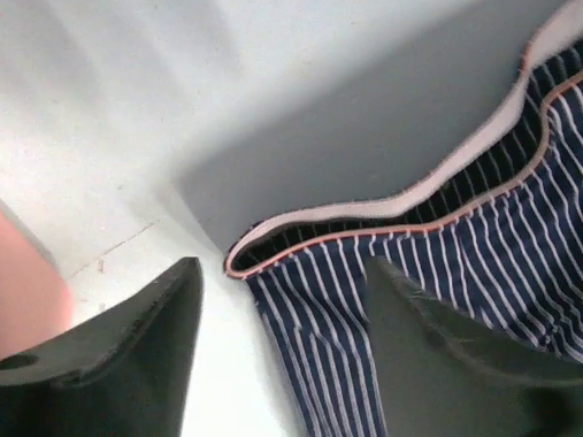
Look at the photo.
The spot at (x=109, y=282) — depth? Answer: About 203mm from the camera.
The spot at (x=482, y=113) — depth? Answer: About 208mm from the camera.
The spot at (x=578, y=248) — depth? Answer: About 239mm from the camera.
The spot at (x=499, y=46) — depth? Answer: About 198mm from the camera.
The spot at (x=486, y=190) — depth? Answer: About 218mm from the camera.
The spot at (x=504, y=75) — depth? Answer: About 203mm from the camera.
